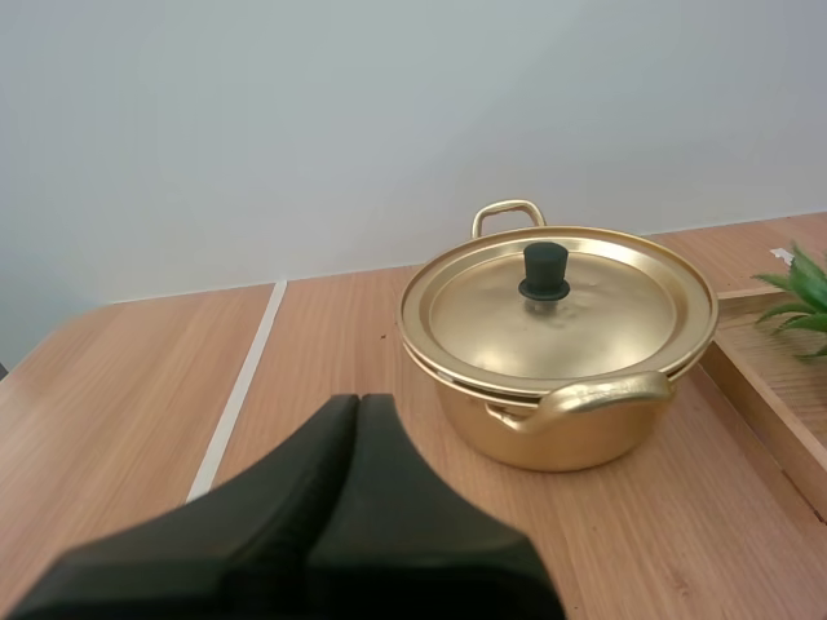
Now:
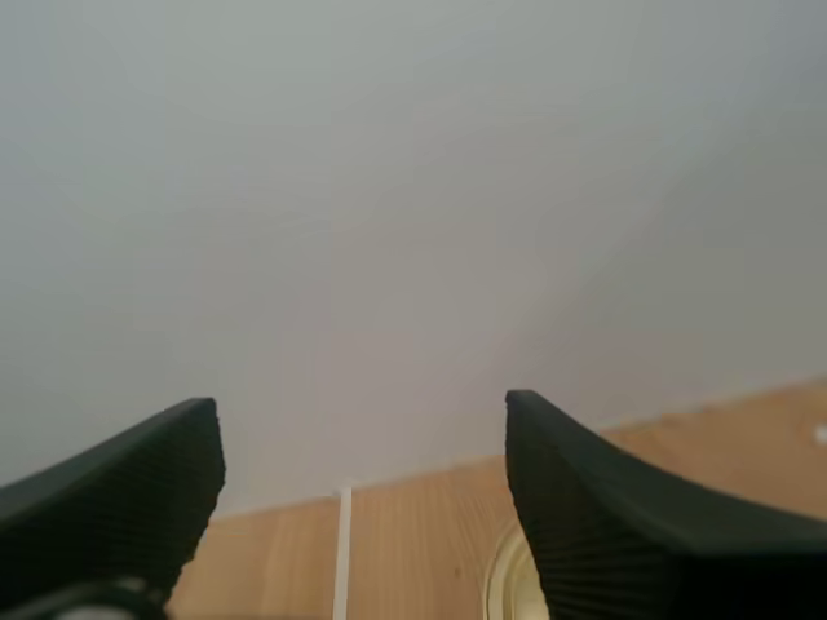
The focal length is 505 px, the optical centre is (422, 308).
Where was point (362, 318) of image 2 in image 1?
[337, 68]
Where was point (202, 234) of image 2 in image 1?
out of view
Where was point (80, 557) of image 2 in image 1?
on the gripper
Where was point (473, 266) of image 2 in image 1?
[459, 25]
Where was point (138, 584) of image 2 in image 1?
on the gripper
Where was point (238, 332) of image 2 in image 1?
[205, 60]
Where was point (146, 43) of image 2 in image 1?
out of view
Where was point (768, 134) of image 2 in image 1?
out of view
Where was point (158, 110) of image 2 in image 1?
out of view
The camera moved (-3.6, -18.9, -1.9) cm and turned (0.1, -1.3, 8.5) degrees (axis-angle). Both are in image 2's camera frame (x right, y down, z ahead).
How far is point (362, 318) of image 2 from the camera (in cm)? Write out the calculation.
Match in image 1: (337, 68)
Lens distortion: small
Without the rotation = (337, 68) rotated by (-0.1, 1.3, -8.5) degrees = (315, 84)
Parallax in y = 84 − 318 = -234 px
Pixels from centre = 84 − 308 = -224 px
Depth = (focal length × move down − pixels from centre × move ahead) / parallax = (505 × (-18.9) − (-224) × (-1.9)) / (-234) = (-9544.5 − 425.6) / (-234) = -9970.1 / (-234) = 42.6 cm
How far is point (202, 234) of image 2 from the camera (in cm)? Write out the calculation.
Match in image 1: out of view, so can't triangulate
Depth ≈ 37.0 cm
